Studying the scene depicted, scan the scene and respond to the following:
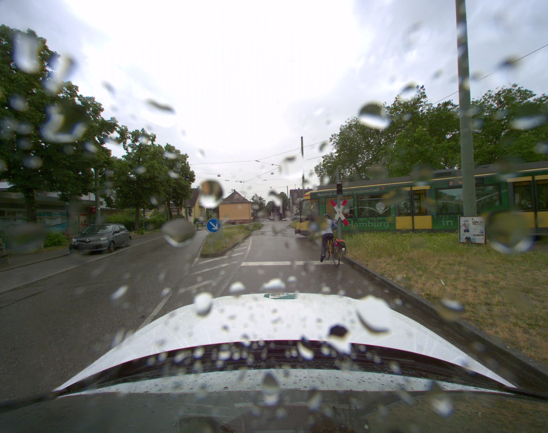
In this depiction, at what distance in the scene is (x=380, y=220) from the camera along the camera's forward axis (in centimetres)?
1097

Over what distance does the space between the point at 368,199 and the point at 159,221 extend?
1367 inches

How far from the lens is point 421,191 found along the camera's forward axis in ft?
33.4

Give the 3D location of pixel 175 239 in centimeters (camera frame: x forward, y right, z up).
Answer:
(831, -416, -97)

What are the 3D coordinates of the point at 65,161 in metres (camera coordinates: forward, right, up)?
(13.07, -13.57, 3.38)

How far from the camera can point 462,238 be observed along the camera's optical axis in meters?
6.92

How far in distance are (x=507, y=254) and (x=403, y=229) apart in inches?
196

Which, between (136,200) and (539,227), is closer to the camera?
(539,227)

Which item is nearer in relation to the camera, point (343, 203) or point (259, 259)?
point (259, 259)

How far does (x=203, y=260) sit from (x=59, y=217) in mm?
21427

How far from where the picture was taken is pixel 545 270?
443 centimetres

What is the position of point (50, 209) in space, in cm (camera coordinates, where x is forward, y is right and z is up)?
(1899, -2103, 54)

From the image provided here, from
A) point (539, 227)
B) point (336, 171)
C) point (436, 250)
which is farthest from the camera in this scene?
point (336, 171)

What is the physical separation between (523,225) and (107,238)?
63.7ft

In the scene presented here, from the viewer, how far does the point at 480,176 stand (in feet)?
30.2

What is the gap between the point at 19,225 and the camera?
16.8m

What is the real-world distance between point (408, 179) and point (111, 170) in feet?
85.7

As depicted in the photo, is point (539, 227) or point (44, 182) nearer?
point (539, 227)

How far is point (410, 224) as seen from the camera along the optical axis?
34.0ft

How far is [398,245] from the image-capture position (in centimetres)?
646

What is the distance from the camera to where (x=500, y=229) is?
889cm

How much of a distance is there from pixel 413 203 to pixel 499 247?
166 inches

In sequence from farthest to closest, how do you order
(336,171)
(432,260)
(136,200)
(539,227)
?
(336,171) → (136,200) → (539,227) → (432,260)
